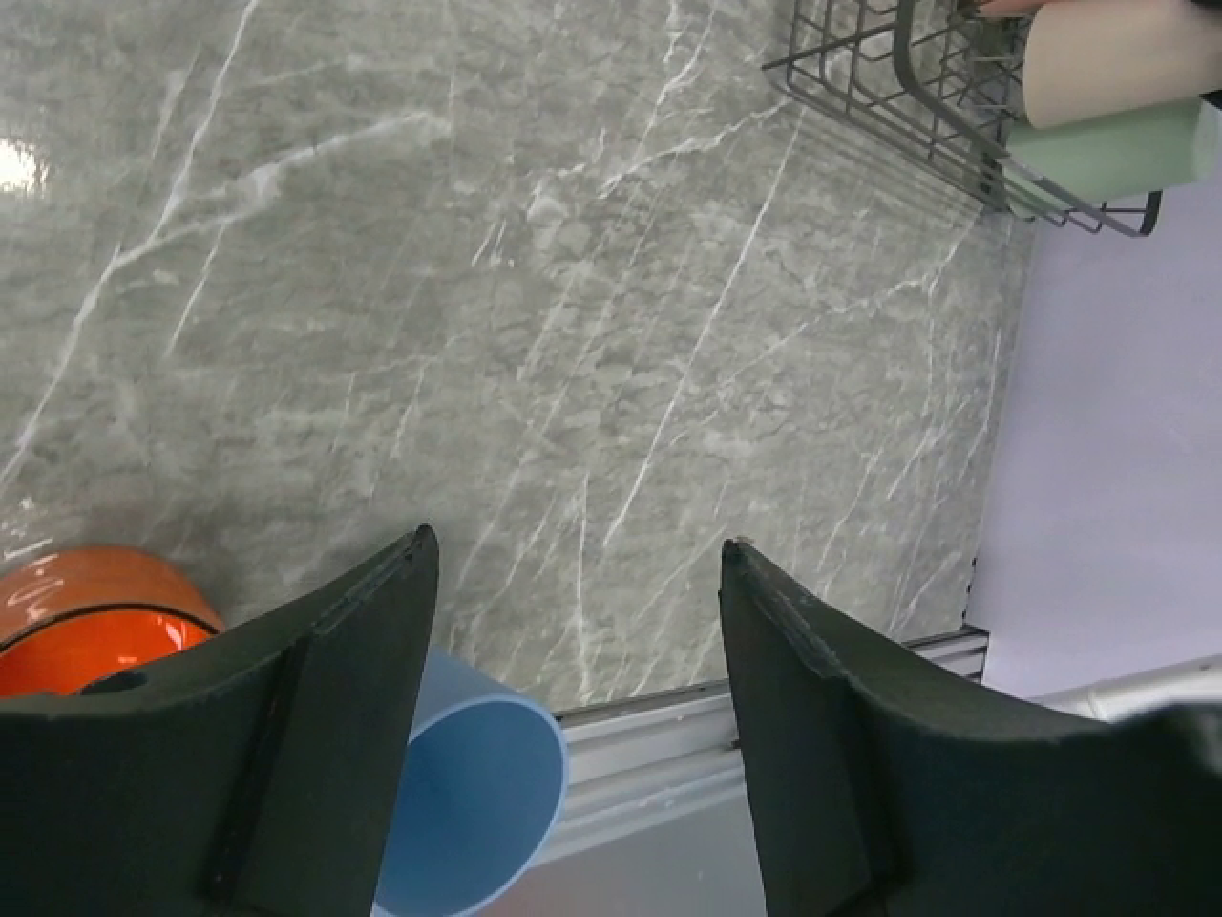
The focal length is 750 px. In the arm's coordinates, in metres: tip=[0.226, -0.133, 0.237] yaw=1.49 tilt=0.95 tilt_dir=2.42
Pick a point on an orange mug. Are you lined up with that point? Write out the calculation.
Orange mug: at (96, 612)
Where the gripper would land, going straight down: (259, 433)
Error right in the picture ≈ -0.071 m
Error up in the picture ≈ -0.040 m
Picture right, in the arm's axes = (cos(yaw), sin(yaw)) = (cos(1.49), sin(1.49)) = (0.081, 0.997)
Picture up, in the arm's axes = (-sin(yaw), cos(yaw)) = (-0.997, 0.081)
Move = error right * picture right + error up * picture up = -0.071 * (0.081, 0.997) + (-0.040) * (-0.997, 0.081) = (0.034, -0.074) m
Target = tip + move = (0.226, -0.133) + (0.034, -0.074) = (0.260, -0.207) m
Distance to move = sqrt(0.034^2 + (-0.074)^2) = 0.081 m
Lined up (within 0.02 m)? 0.081 >= 0.02, so no
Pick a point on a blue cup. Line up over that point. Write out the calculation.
Blue cup: at (480, 805)
Where the gripper would land, going straight down: (259, 433)
Error right in the picture ≈ 0.052 m
Error up in the picture ≈ -0.149 m
Picture right, in the arm's axes = (cos(yaw), sin(yaw)) = (cos(1.49), sin(1.49)) = (0.081, 0.997)
Picture up, in the arm's axes = (-sin(yaw), cos(yaw)) = (-0.997, 0.081)
Move = error right * picture right + error up * picture up = 0.052 * (0.081, 0.997) + (-0.149) * (-0.997, 0.081) = (0.153, 0.040) m
Target = tip + move = (0.226, -0.133) + (0.153, 0.040) = (0.379, -0.093) m
Distance to move = sqrt(0.153^2 + 0.040^2) = 0.158 m
Already lined up (within 0.02 m)? 0.158 >= 0.02, so no
